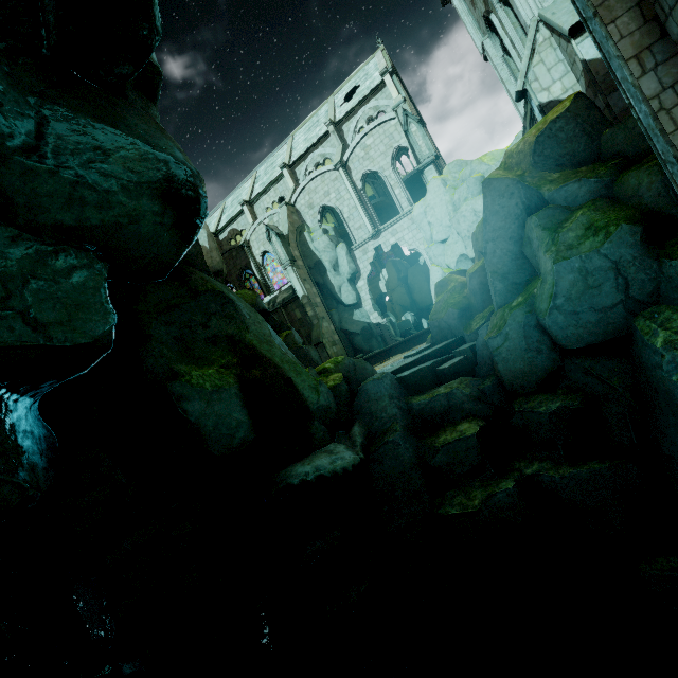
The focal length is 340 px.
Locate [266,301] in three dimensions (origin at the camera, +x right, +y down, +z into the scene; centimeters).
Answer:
(-630, -326, 2942)

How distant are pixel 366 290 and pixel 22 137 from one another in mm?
24022

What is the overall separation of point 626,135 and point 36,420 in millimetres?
13297

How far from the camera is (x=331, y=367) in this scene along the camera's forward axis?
10.9 metres

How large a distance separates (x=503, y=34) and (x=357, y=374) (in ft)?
48.6

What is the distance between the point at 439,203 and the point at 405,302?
21.1m

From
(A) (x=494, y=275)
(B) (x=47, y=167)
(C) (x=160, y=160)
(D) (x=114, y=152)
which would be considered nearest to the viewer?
(B) (x=47, y=167)

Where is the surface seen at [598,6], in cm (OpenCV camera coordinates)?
(413, -529, 540)

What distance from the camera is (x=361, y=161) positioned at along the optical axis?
26.8m

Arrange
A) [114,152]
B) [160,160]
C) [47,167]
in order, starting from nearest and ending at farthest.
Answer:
[47,167] → [114,152] → [160,160]

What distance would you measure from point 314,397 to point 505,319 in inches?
197

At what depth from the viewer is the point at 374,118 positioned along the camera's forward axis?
29.1m

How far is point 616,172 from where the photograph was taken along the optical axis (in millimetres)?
6945

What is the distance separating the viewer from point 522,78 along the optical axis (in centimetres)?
1002

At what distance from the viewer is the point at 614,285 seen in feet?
20.9

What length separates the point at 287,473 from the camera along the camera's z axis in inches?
272

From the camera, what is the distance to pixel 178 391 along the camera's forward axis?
6414 mm

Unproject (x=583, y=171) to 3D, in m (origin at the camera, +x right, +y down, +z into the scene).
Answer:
(5.56, -3.82, 7.71)

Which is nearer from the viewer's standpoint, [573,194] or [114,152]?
[114,152]

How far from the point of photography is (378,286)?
44.5 meters

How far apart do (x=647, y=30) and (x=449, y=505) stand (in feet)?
29.7

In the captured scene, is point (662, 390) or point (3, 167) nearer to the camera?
point (3, 167)

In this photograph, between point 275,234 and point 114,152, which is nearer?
point 114,152
